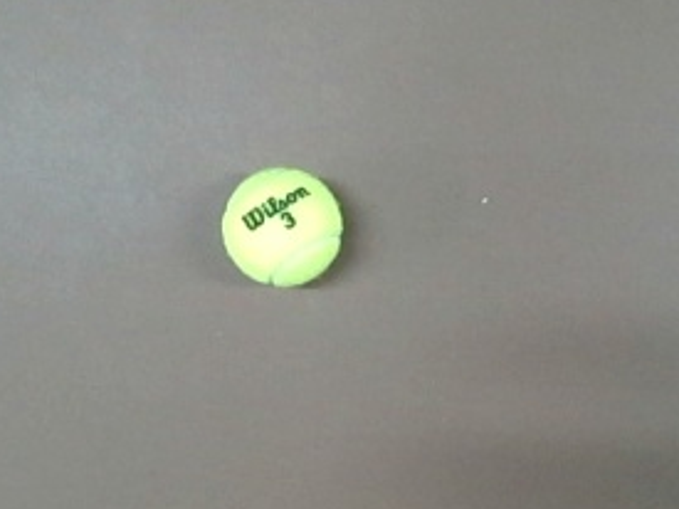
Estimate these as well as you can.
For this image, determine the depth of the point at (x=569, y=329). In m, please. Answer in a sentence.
By my estimate, the point at (x=569, y=329) is 0.588 metres from the camera.
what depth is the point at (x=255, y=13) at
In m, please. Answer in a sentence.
From the viewpoint of this photo, the point at (x=255, y=13) is 0.592 metres away.
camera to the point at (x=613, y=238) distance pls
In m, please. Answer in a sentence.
The range from the camera to the point at (x=613, y=238) is 0.585 metres.
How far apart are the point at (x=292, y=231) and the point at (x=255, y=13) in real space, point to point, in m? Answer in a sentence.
The 3D distance between the point at (x=292, y=231) and the point at (x=255, y=13) comes to 0.148 metres.
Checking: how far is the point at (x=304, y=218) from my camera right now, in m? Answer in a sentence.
The range from the camera to the point at (x=304, y=218) is 0.536 metres.
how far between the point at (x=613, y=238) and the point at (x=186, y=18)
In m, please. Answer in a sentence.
Measured in 3D, the distance from the point at (x=613, y=238) to the point at (x=186, y=18) is 0.294 metres.
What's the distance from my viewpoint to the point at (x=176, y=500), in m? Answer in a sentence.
The camera is separated from the point at (x=176, y=500) by 0.601 metres.
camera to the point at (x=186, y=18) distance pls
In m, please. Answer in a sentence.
The point at (x=186, y=18) is at a depth of 0.594 metres.
